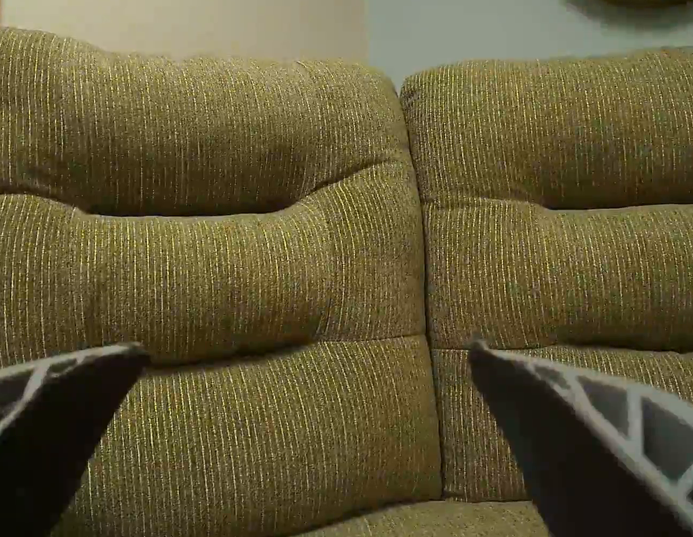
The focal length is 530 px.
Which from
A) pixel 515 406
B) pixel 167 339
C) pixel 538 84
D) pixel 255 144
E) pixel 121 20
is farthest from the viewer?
pixel 121 20

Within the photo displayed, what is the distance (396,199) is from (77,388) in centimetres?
69.8

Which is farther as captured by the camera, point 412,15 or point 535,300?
point 412,15

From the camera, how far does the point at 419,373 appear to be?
0.720 metres

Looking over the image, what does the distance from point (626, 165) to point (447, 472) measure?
0.496 metres

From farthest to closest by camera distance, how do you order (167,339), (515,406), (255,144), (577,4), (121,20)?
1. (577,4)
2. (121,20)
3. (255,144)
4. (167,339)
5. (515,406)

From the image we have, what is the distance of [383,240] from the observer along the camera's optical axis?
73.2 cm

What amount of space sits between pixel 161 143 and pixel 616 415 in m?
0.651

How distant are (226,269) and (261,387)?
0.149 m

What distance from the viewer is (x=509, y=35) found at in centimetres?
136.0

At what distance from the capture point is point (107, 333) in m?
0.577

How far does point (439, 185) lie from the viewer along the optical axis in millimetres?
793

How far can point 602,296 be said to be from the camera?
0.697 meters

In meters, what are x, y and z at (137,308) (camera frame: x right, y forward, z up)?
(-0.239, 0.589, -0.050)

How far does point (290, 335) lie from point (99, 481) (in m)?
0.275

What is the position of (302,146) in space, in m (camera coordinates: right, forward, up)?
(-0.061, 0.737, 0.173)

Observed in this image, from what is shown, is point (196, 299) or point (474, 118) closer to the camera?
point (196, 299)

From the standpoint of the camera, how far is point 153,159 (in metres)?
0.642

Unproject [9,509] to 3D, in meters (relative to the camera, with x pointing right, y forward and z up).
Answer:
(-0.049, 0.071, -0.037)

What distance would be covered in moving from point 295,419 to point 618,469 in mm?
579

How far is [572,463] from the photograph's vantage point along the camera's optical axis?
0.270 feet

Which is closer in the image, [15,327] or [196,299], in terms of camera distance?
[15,327]

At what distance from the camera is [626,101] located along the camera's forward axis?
734mm
